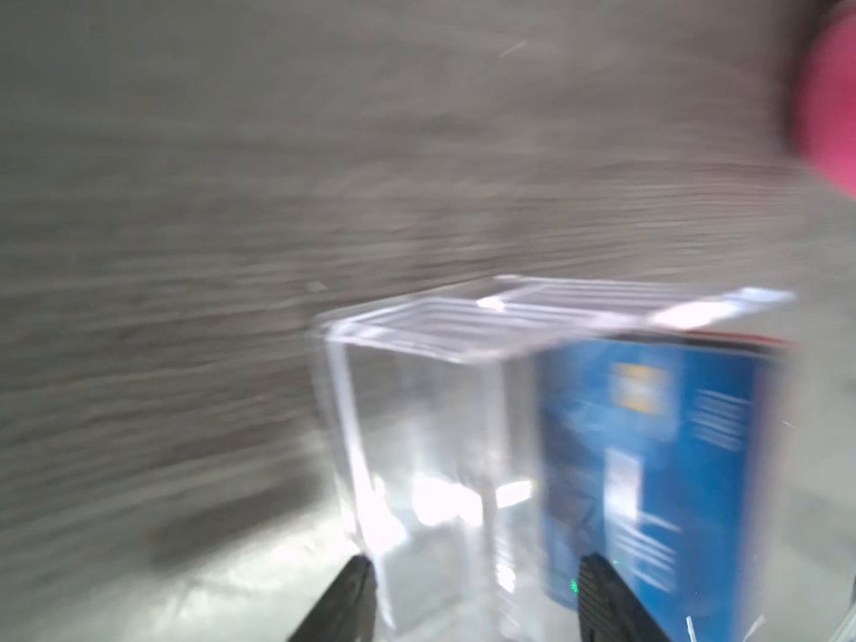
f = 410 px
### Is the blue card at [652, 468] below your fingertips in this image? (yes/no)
No.

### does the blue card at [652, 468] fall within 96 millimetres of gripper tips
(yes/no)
Yes.

